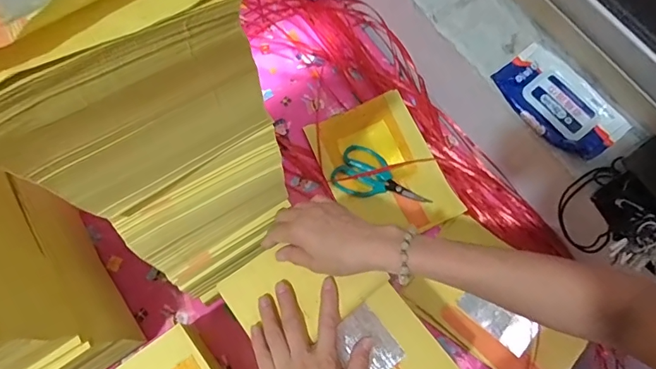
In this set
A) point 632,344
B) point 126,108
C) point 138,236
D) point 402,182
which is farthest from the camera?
point 402,182

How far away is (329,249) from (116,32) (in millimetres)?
278

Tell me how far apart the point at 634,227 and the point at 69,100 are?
1.907 feet

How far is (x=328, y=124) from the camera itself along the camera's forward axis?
0.73 meters

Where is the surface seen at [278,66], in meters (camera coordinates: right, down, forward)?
(-0.085, -0.202, 0.767)

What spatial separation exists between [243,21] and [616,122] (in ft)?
1.97

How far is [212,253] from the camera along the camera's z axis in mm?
497

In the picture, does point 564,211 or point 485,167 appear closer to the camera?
point 564,211

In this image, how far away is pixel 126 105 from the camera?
0.27 metres

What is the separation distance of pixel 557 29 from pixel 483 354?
453mm

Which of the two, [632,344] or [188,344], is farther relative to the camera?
[188,344]

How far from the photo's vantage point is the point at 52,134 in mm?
249

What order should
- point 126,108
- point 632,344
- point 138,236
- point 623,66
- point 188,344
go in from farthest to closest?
point 623,66 → point 188,344 → point 138,236 → point 632,344 → point 126,108

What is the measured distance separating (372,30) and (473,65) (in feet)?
0.76

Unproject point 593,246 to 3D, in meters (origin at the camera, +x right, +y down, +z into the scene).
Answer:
(0.346, 0.081, 0.581)

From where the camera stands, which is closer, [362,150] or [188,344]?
[188,344]

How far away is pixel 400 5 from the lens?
70.7 centimetres

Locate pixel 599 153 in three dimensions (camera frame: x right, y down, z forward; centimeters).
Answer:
(34.6, -3.9, 56.9)

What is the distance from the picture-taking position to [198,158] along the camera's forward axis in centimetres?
38.8

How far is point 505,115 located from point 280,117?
345 mm

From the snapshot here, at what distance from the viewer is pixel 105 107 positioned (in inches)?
10.08

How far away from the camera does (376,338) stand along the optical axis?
18.97 inches

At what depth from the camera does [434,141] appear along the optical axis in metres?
0.72
